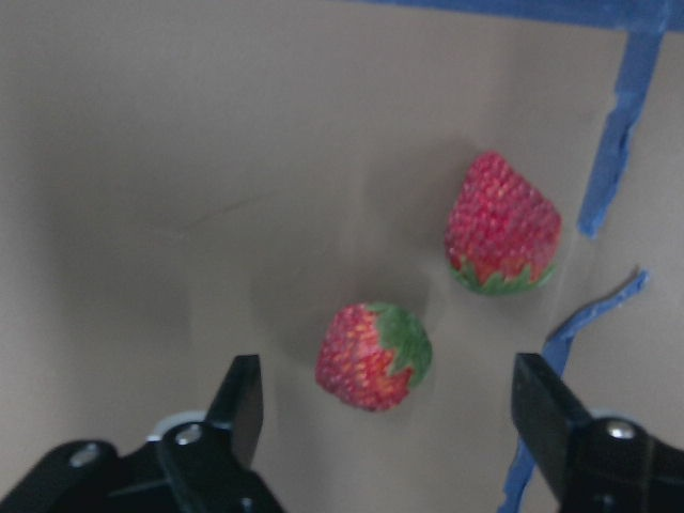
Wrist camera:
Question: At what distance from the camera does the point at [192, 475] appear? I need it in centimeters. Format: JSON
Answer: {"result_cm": 9.0}

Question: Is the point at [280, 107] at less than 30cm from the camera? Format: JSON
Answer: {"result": true}

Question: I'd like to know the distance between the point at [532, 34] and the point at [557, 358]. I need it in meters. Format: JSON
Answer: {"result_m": 0.104}

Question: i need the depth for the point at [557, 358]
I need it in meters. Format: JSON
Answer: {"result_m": 0.171}

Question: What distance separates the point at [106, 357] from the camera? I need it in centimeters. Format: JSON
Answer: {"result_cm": 16.5}

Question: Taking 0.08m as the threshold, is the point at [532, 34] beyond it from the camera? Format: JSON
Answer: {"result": true}

